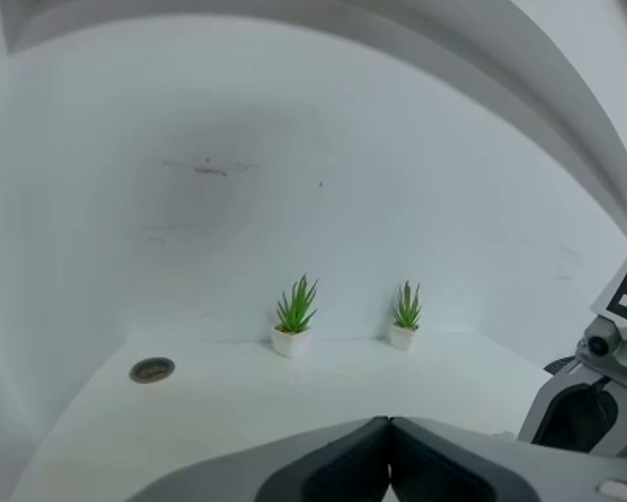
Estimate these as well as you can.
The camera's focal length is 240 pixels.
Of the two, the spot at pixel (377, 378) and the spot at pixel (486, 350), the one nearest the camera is the spot at pixel (377, 378).
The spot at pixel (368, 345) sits 0.43 m from the camera.
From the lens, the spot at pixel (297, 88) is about 0.40 m away.
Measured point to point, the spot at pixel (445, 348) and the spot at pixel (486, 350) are 0.11 m apart.
